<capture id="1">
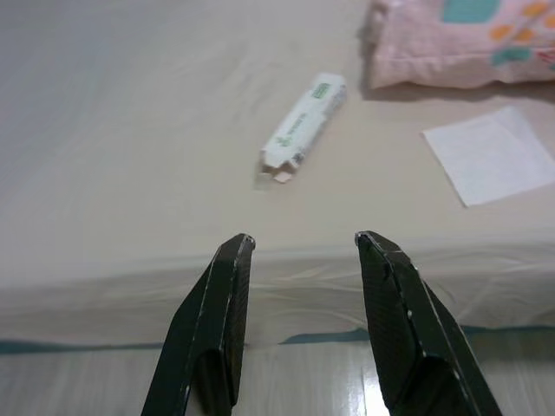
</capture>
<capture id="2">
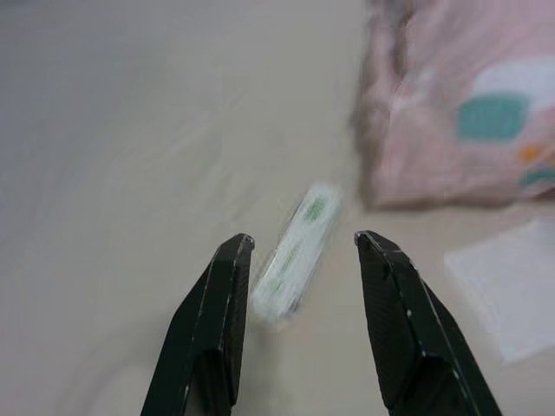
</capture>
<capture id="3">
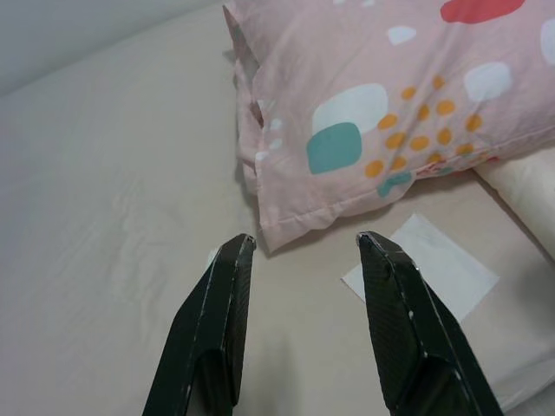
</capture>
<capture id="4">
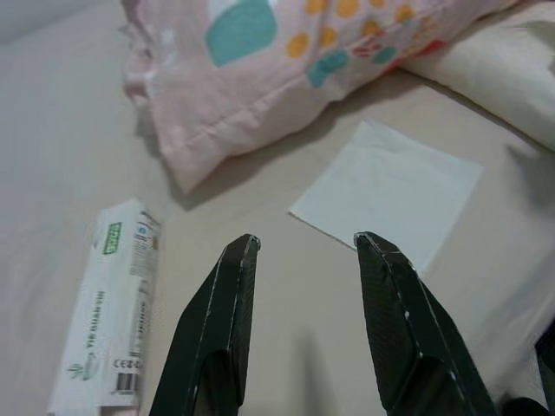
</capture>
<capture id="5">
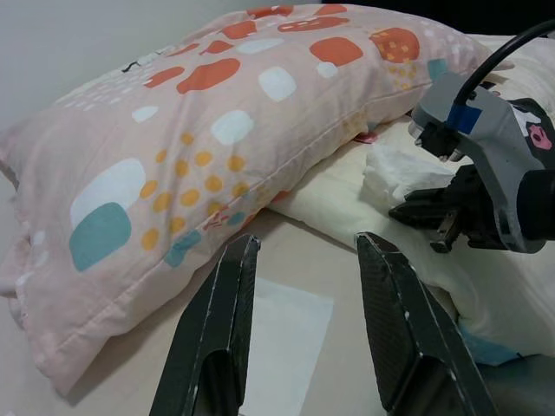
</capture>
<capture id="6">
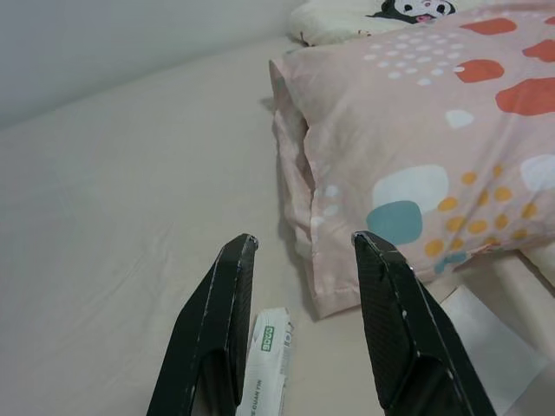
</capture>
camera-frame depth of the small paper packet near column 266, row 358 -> The small paper packet near column 266, row 358 sits about 33.6 cm away.
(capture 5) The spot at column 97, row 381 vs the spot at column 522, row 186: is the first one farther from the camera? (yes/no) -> Yes.
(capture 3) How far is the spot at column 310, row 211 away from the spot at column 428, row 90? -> Roughly 14.8 cm in a straight line.
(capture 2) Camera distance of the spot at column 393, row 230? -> About 34.4 cm.
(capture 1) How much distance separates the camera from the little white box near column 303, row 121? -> I'd say 39.5 cm.
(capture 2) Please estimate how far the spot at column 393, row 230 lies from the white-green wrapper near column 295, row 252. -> ~10.1 cm
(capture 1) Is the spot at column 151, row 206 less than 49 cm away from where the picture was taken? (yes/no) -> Yes.
